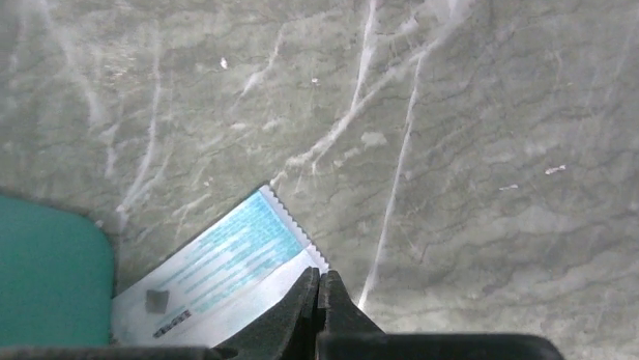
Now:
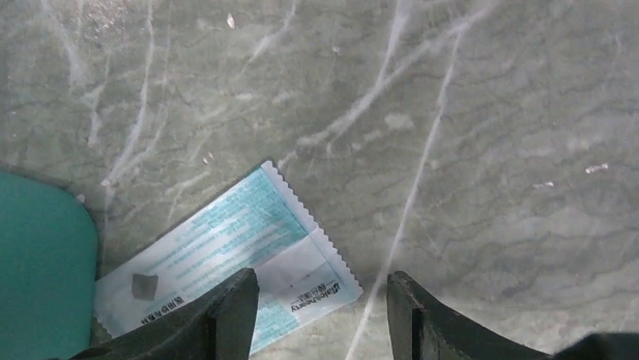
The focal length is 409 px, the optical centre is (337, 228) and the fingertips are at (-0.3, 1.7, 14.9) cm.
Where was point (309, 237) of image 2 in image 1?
[304, 252]
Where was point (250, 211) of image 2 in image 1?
[250, 229]
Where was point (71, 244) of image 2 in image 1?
[91, 266]
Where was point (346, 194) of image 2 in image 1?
[332, 206]
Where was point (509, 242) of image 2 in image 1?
[483, 242]
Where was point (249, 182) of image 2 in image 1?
[248, 203]
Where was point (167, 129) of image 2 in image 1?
[172, 158]
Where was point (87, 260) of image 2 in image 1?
[104, 280]
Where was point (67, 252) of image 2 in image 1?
[87, 270]
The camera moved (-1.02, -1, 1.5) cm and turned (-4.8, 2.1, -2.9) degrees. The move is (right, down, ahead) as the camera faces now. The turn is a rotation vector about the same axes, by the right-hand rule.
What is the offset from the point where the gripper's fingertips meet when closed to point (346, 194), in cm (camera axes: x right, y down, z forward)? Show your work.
Same point in image 1: (332, 206)
Lens distortion: small
Without the rotation = (332, 206) rotated by (4.8, -2.1, 2.9) degrees = (319, 171)
Shift in x = 319 - 346 = -27 px
Pixels from centre = 319 - 337 = -18 px
Depth = (focal length * move right - pixels from centre * move ahead) / shift = (409 * (-1.02) - (-18) * 1.5) / (-27) = (-417.18 - (-27)) / (-27) = -390.18 / (-27) = 14.5 cm
Right of the camera = (x - centre x) * depth / focal length = (346 - 337) * 14.5 / 409 = 0.3 cm
Down from the camera = (y - centre y) * depth / focal length = (194 - 228) * 14.5 / 409 = -1.2 cm
From the fingertips = (right, down, depth) - fingertips = (0.3, -1.2, 14.5) - (-0.3, 1.7, 14.9) = (0.6, -2.9, -0.4) cm
Is that point where the fingertips would close? no
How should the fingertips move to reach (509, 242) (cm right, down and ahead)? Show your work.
Same point in image 1: (483, 242)
Lens distortion: small
Without the rotation = (483, 242) rotated by (4.8, -2.1, 2.9) degrees = (466, 215)
Shift in x = 466 - 509 = -43 px
Pixels from centre = 466 - 337 = 129 px
Depth = (focal length * move right - pixels from centre * move ahead) / shift = (409 * (-1.02) - 129 * 1.5) / (-43) = (-417.18 - 193.5) / (-43) = -610.68 / (-43) = 14.2 cm
Right of the camera = (x - centre x) * depth / focal length = (509 - 337) * 14.2 / 409 = 6.0 cm
Down from the camera = (y - centre y) * depth / focal length = (242 - 228) * 14.2 / 409 = 0.5 cm
From the fingertips = (right, down, depth) - fingertips = (6.0, 0.5, 14.2) - (-0.3, 1.7, 14.9) = (6.3, -1.2, -0.7) cm
Is that point where the fingertips would close? no
